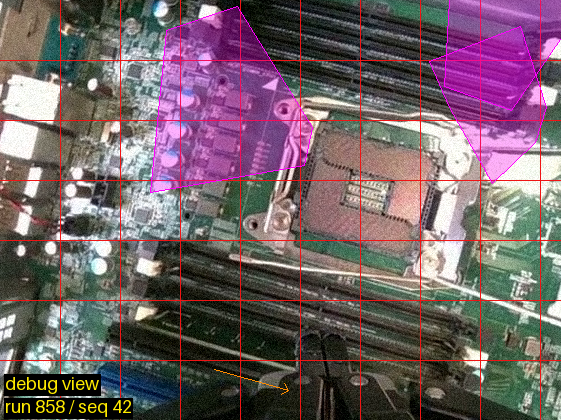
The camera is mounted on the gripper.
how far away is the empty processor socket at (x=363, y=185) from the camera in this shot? About 205 mm.
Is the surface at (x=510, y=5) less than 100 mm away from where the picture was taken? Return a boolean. False
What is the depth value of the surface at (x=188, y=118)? About 213 mm.
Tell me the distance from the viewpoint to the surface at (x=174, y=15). About 213 mm.
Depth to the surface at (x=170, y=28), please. About 215 mm.
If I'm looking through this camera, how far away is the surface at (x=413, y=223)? About 200 mm.
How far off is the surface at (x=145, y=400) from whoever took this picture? About 213 mm.
